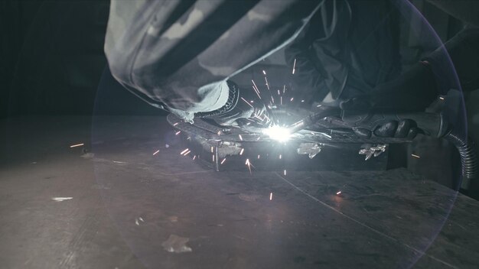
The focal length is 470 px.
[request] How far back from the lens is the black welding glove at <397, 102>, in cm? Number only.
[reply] 78.2
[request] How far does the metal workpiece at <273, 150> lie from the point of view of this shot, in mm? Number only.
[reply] 842
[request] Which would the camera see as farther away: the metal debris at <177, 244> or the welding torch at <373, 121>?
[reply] welding torch
